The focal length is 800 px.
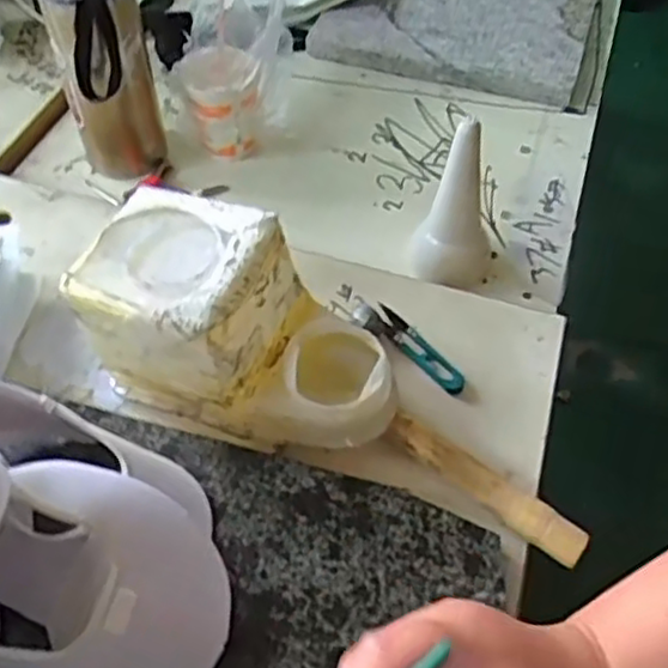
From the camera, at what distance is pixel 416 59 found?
0.86m

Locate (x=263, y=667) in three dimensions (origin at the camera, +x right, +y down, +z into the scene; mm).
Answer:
(-40, 193, 476)

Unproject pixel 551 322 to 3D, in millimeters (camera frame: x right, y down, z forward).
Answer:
(178, -10, 651)

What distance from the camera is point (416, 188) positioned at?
30.13 inches

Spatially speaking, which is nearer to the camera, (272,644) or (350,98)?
(272,644)

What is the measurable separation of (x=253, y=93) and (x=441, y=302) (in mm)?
273

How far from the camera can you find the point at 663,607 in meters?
0.35

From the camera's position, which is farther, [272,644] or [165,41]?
[165,41]

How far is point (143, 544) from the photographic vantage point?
1.529ft

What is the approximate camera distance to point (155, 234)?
21.06 inches

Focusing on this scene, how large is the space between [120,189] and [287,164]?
0.16 metres

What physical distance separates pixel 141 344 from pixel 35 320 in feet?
0.58

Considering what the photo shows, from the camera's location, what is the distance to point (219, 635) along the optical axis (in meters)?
0.47

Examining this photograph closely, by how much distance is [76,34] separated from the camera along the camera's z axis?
2.119 feet

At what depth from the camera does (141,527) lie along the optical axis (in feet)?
1.54

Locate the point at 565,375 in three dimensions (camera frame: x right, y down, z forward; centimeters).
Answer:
(43.4, 7.6, 149.4)

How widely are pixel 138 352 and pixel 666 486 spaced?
4.022 feet

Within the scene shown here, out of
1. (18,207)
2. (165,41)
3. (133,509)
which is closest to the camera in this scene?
(133,509)

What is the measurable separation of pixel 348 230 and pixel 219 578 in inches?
14.01

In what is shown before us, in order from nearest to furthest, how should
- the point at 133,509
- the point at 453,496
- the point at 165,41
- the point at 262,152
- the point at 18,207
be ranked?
1. the point at 133,509
2. the point at 453,496
3. the point at 18,207
4. the point at 262,152
5. the point at 165,41

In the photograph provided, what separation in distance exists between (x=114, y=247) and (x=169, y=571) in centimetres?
20.8

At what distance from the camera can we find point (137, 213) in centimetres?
54.8

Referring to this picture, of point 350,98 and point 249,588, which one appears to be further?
point 350,98
